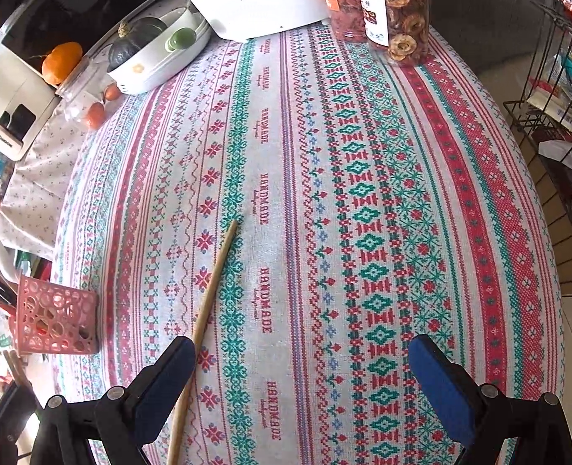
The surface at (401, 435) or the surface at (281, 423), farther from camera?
The surface at (281, 423).
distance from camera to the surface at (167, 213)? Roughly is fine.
21 centimetres.
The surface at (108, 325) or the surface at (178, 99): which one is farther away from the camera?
The surface at (178, 99).
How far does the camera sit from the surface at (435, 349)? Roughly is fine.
8 centimetres.
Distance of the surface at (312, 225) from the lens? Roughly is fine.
16 centimetres.
